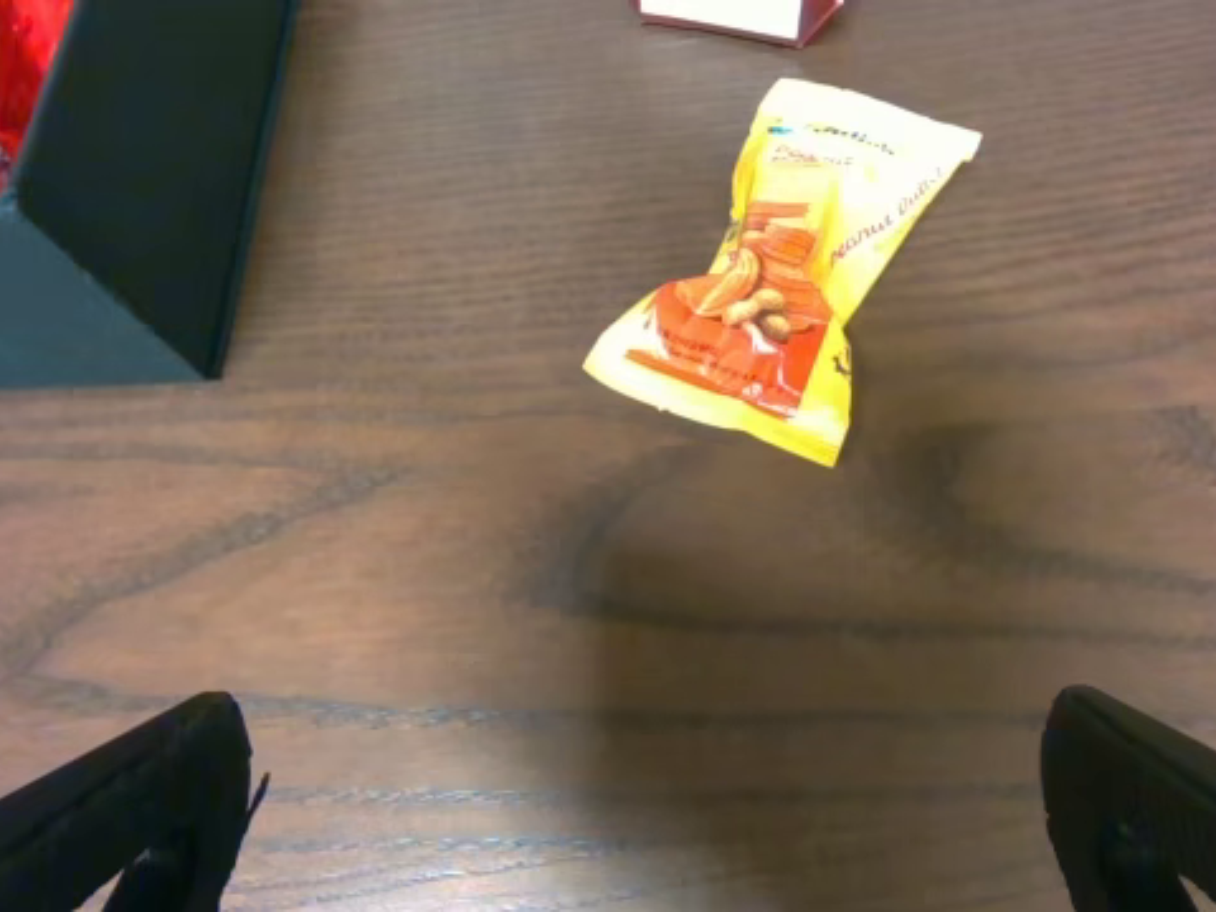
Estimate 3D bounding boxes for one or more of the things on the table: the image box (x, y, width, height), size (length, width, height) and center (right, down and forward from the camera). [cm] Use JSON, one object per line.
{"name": "yellow snack packet", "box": [585, 79, 395, 387], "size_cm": [12.1, 6.2, 3.8], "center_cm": [5.2, -5.5, 21.9]}

